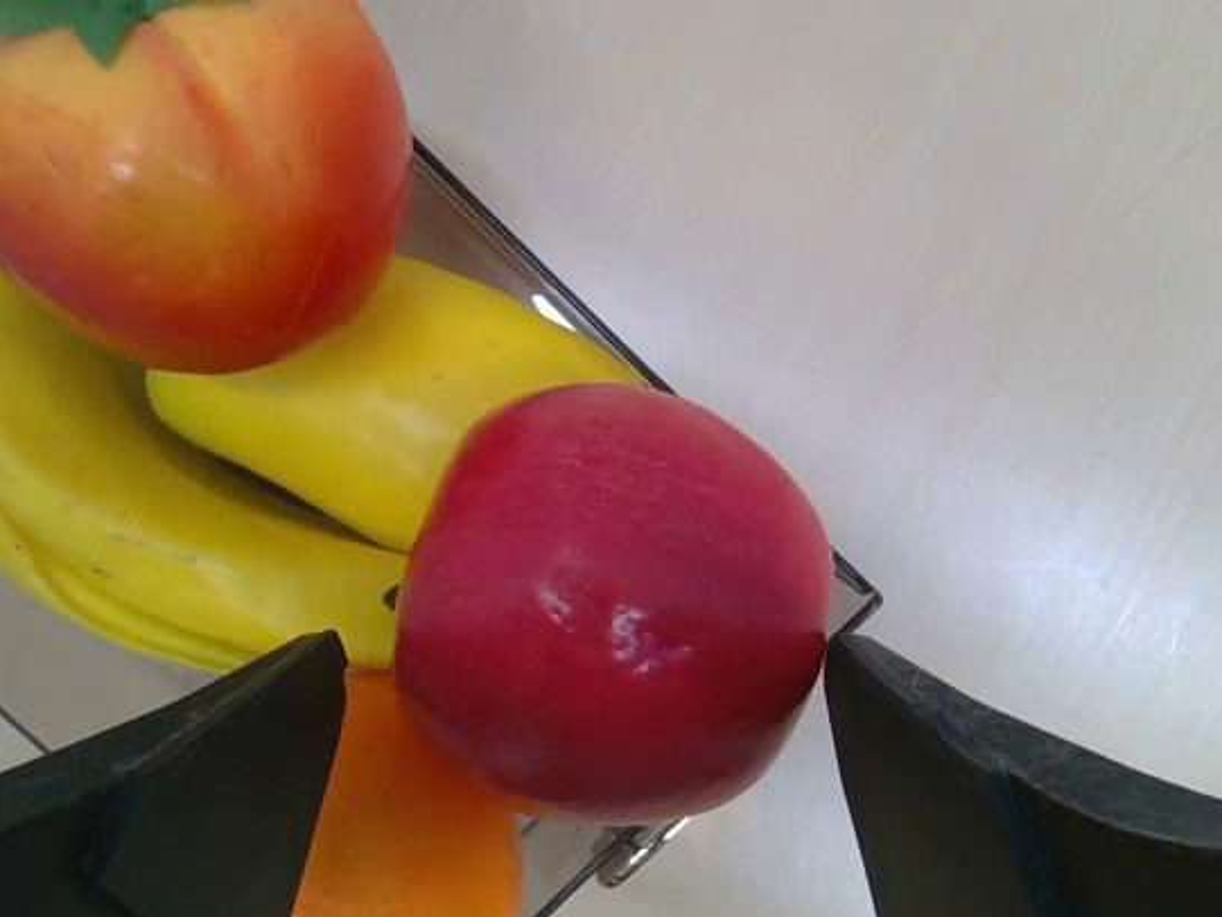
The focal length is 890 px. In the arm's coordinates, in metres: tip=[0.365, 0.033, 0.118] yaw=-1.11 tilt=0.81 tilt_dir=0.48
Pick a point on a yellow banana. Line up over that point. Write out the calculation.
Yellow banana: at (111, 520)
Spot straight below the gripper: (583, 650)
Gap right in the picture: about -0.101 m
Gap up in the picture: about 0.022 m
Picture right, in the arm's axes = (cos(yaw), sin(yaw)) = (cos(-1.11), sin(-1.11)) = (0.445, -0.896)
Picture up, in the arm's axes = (-sin(yaw), cos(yaw)) = (0.896, 0.445)
Move = gap right * picture right + gap up * picture up = -0.101 * (0.445, -0.896) + 0.022 * (0.896, 0.445) = (-0.025, 0.100) m
Target = tip + move = (0.365, 0.033) + (-0.025, 0.100) = (0.340, 0.133) m
Length of the move = sqrt((-0.025)^2 + 0.100^2) = 0.103 m
Already lined up (within 0.02 m)? 0.103 >= 0.02, so no
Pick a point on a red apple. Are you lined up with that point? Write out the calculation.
Red apple: at (620, 581)
Spot straight below the gripper: (583, 650)
Gap right in the picture: about 0.006 m
Gap up in the picture: about 0.014 m
Picture right, in the arm's axes = (cos(yaw), sin(yaw)) = (cos(-1.11), sin(-1.11)) = (0.445, -0.896)
Picture up, in the arm's axes = (-sin(yaw), cos(yaw)) = (0.896, 0.445)
Move = gap right * picture right + gap up * picture up = 0.006 * (0.445, -0.896) + 0.014 * (0.896, 0.445) = (0.015, 0.001) m
Target = tip + move = (0.365, 0.033) + (0.015, 0.001) = (0.380, 0.034) m
Length of the move = sqrt(0.015^2 + 0.001^2) = 0.015 m
Lined up (within 0.02 m)? 0.015 < 0.02, so yes
